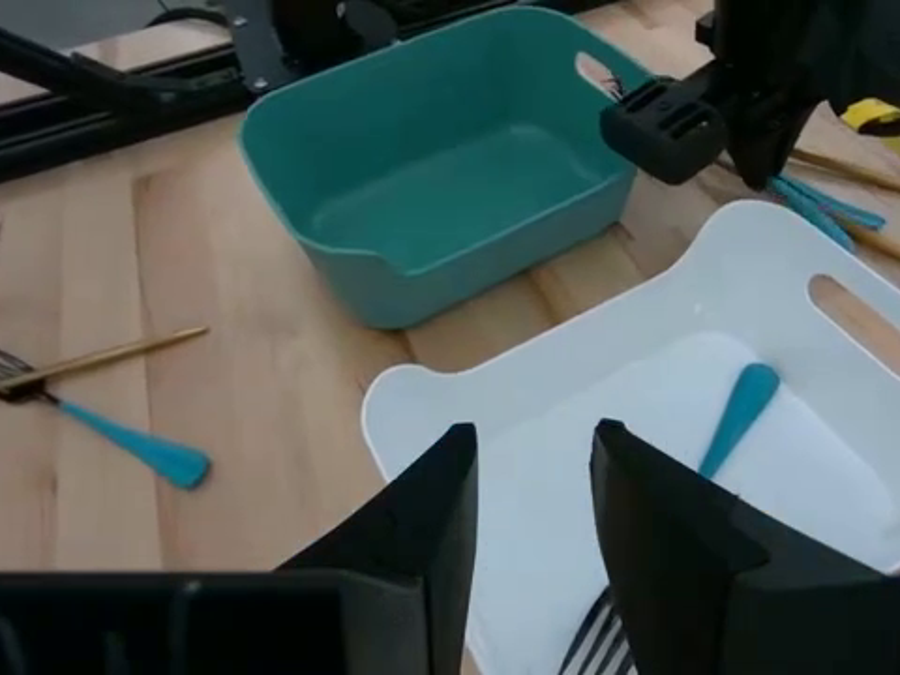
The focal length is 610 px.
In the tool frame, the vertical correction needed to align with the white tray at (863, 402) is 6.1 cm down.
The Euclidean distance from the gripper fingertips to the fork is 35.1 cm.
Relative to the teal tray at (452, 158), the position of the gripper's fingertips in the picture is lower.
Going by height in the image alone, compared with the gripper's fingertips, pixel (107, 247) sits higher.
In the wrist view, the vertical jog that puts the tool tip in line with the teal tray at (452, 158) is 2.7 cm up.
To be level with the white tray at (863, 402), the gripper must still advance 14.0 cm.
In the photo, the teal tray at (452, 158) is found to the left of the gripper.
